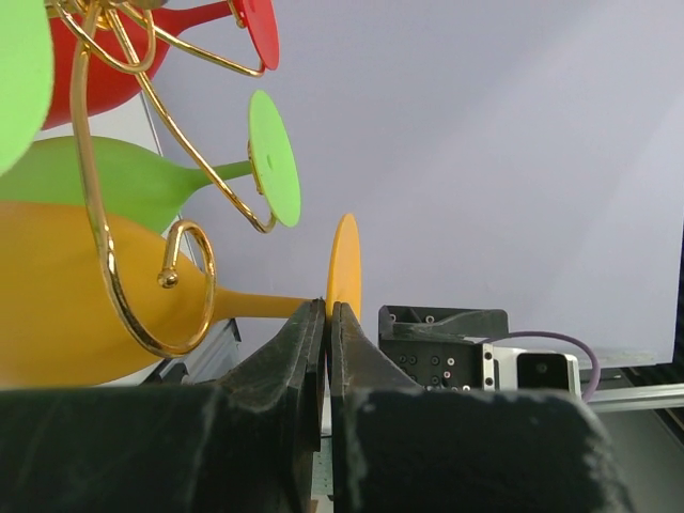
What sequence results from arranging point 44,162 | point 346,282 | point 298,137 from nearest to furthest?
point 346,282 < point 44,162 < point 298,137

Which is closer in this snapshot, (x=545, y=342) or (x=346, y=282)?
(x=346, y=282)

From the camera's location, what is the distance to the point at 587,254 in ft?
2.669

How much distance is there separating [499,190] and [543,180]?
0.080 meters

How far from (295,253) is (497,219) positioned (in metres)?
0.396

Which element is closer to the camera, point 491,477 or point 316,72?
point 491,477

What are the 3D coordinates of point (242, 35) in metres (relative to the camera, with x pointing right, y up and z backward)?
(-0.176, 0.379, -0.700)

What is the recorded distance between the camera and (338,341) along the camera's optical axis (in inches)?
4.07

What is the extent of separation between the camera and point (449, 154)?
29.75 inches

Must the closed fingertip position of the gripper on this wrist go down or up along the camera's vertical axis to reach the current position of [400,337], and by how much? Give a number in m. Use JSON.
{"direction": "down", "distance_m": 0.040}

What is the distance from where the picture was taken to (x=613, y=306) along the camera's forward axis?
33.46 inches

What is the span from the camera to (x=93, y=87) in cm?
24.5

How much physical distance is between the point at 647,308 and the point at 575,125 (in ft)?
1.360

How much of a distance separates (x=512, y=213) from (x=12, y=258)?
2.580 feet

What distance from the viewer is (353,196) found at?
791 millimetres

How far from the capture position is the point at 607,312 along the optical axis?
2.807 ft

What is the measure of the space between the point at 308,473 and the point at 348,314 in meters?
0.055

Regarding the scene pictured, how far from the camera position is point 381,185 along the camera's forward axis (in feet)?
2.566

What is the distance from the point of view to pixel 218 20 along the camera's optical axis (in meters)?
0.696

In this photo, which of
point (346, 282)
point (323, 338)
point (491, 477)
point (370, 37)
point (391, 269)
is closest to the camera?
point (491, 477)

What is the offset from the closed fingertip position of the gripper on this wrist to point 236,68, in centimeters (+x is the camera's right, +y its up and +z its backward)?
(-5.5, 12.0, -7.6)

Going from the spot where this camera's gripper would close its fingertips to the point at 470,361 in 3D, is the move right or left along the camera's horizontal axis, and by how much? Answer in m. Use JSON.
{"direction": "right", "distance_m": 0.102}

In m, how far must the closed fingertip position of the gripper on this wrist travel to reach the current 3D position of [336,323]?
0.030

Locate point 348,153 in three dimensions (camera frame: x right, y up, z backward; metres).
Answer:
(0.004, 0.195, -0.761)

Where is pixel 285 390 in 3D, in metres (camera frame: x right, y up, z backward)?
(-0.011, -0.023, -0.073)

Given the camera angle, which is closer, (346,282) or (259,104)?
(346,282)

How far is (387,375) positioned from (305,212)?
28.90 inches
